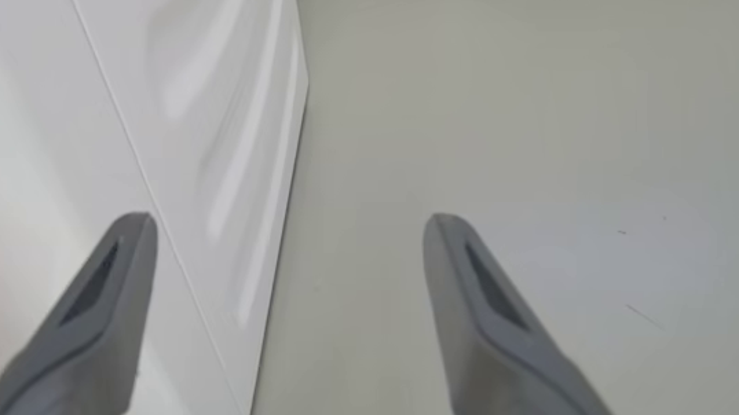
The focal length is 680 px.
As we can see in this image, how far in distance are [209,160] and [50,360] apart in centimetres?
29.3

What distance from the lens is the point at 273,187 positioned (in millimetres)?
511

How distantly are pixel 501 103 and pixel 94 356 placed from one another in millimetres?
635

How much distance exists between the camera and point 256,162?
0.464 m

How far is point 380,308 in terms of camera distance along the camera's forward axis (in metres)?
0.523

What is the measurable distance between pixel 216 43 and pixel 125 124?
0.408 ft

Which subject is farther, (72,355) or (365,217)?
(365,217)

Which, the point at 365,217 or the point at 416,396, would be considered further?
the point at 365,217

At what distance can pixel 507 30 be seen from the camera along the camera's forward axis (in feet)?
2.478

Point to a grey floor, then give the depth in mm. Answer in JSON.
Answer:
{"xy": [695, 83], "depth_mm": 682}

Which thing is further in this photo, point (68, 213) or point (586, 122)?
point (586, 122)

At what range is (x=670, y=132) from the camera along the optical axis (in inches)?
25.06

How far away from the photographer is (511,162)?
0.621m

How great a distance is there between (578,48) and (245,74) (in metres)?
0.434

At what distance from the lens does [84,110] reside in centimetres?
22.2

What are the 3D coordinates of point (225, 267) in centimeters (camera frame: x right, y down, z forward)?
(-8.3, 3.6, 38.8)

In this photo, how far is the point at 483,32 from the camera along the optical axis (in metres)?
0.755

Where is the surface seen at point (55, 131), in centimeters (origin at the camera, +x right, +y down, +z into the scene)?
(-10.1, -2.4, 20.4)
